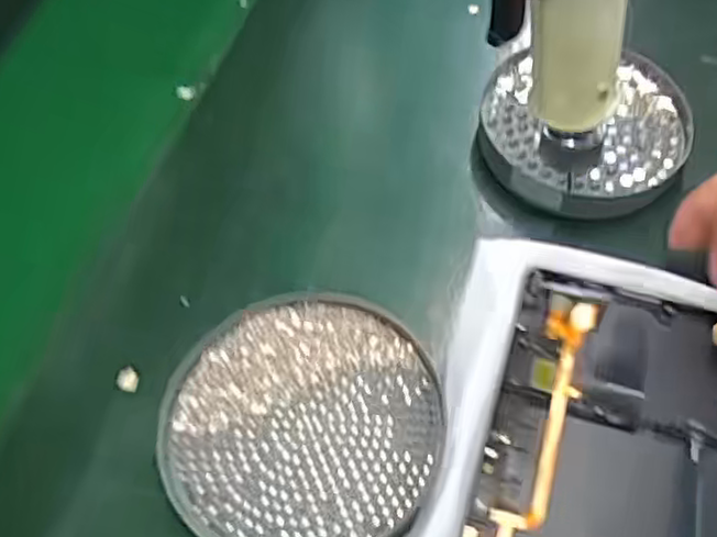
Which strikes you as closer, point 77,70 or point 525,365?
point 525,365

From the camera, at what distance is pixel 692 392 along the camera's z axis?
32.1cm

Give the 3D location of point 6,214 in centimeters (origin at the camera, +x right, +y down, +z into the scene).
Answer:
(-22.2, -3.5, 50.9)

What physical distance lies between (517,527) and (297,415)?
0.336 feet

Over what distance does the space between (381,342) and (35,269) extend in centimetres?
27.0

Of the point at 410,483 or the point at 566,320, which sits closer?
the point at 410,483

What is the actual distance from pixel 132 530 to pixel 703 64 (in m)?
0.401

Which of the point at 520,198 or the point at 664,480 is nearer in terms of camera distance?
the point at 664,480

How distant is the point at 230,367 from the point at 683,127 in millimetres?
272

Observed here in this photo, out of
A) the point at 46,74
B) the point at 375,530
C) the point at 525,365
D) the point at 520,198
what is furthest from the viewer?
the point at 46,74

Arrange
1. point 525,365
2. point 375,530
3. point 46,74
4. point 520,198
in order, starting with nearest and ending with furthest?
point 375,530 < point 525,365 < point 520,198 < point 46,74

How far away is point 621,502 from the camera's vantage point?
30.1 cm

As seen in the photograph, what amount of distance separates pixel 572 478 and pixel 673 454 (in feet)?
0.149

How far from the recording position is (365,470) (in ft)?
1.021

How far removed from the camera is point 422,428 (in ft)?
1.048

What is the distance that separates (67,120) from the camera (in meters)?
0.541

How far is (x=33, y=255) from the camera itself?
1.657 ft

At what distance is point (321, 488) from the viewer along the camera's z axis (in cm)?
30.9

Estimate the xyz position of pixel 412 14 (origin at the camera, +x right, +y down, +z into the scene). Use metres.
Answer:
(0.039, -0.177, 0.513)

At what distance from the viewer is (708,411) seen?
1.034 ft

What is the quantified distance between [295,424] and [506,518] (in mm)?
96

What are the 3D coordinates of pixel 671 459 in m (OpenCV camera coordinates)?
(0.134, 0.082, 0.306)

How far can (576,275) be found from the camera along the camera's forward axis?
1.167 feet
